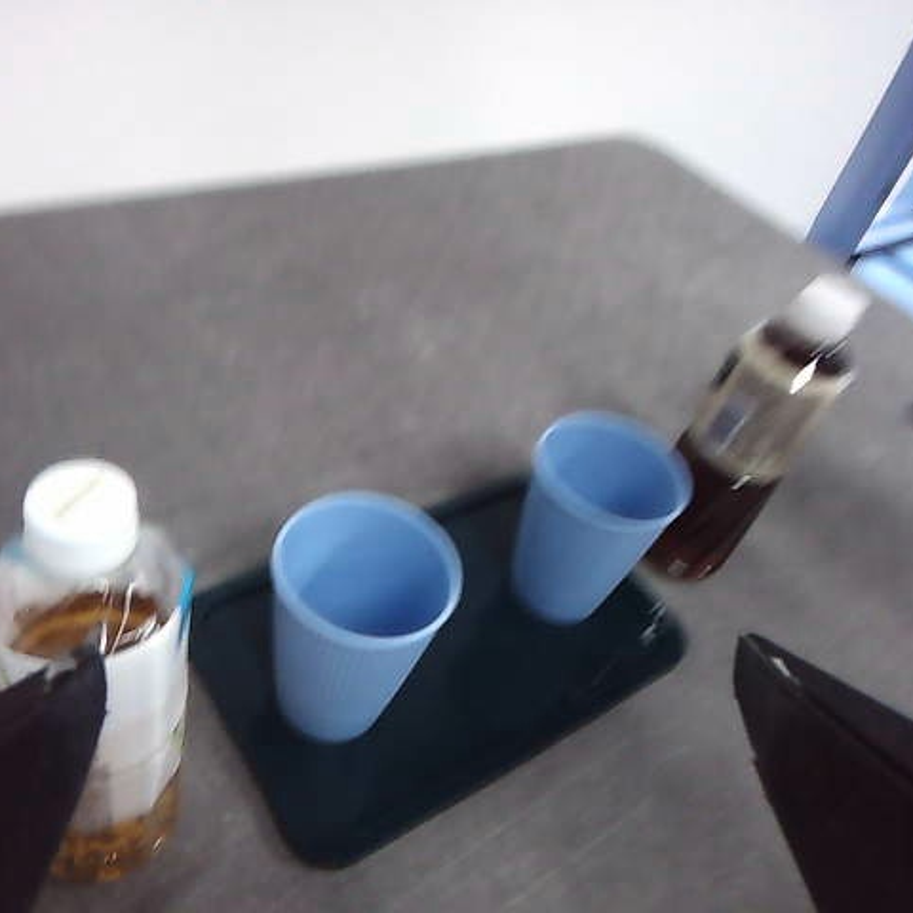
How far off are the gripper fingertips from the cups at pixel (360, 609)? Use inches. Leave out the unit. 12.9
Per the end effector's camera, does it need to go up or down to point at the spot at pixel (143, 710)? down
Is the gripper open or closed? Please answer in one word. Open
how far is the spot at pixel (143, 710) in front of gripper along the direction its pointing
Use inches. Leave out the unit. 5.0
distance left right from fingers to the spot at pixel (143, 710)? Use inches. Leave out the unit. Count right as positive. -3.6
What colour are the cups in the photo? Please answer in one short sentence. The cups are light blue.
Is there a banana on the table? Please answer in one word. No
